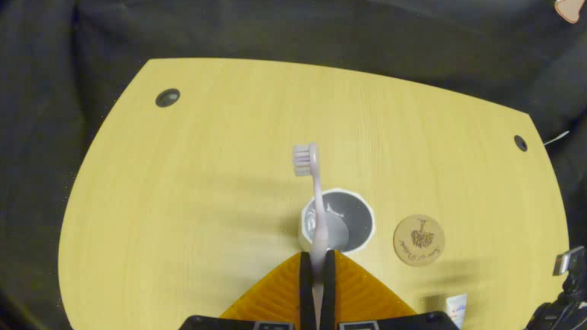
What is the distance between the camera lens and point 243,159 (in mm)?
387

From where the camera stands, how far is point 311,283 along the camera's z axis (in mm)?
107

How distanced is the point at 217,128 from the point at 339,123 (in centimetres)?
22.4

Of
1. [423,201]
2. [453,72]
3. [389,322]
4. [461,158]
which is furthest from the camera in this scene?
[453,72]

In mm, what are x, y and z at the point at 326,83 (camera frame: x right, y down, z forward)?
(69, -196, 483)

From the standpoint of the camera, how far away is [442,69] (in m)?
0.49

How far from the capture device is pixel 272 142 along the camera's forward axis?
40.7cm

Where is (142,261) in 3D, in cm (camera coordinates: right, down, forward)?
(-23.7, 17.3, 29.3)

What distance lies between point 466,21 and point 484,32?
0.07 meters

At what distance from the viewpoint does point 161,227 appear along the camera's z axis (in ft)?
1.06

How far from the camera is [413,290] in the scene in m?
0.29

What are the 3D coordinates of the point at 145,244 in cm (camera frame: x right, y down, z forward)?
(-23.3, 14.4, 30.7)

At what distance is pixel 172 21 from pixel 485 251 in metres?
0.90

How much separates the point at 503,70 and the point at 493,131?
22.4 centimetres

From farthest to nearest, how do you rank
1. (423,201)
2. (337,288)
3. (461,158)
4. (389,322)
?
(461,158) → (423,201) → (337,288) → (389,322)

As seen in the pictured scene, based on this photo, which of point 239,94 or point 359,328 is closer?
point 359,328

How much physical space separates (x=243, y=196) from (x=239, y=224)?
48 mm

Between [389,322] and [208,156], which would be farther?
[208,156]

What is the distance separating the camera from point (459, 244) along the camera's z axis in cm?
32.3

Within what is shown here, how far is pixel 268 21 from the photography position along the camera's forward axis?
447 millimetres

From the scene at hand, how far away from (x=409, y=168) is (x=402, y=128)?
0.10 metres

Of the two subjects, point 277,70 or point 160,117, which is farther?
point 277,70

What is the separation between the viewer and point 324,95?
46.6cm
